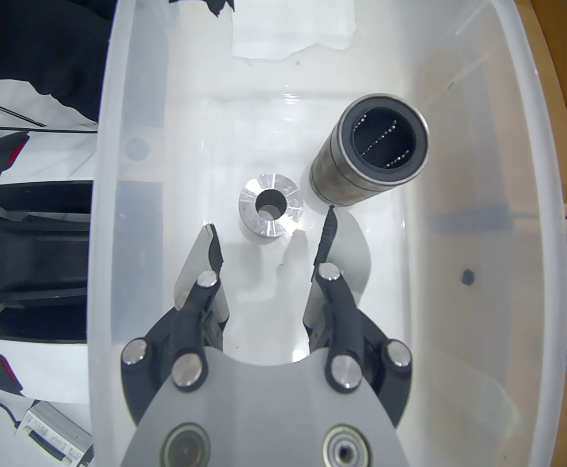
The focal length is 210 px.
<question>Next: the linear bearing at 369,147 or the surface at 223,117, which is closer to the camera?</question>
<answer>The linear bearing at 369,147</answer>
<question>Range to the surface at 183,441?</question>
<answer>4.4 cm</answer>
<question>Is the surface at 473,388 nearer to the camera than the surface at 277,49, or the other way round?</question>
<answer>The surface at 473,388</answer>
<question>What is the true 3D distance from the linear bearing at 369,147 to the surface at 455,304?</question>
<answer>11.5 cm</answer>
